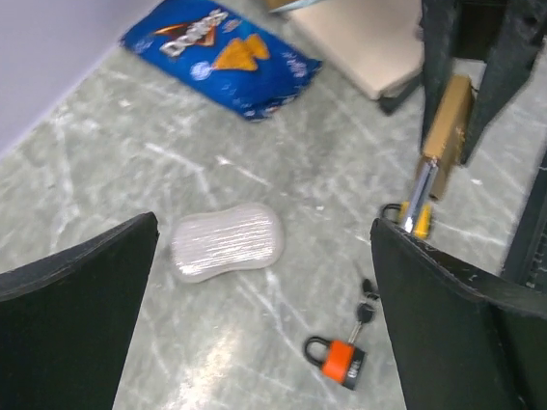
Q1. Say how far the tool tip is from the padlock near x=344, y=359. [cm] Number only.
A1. 36.2

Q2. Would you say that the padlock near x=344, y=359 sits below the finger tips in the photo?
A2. yes

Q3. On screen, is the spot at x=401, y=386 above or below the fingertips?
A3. below

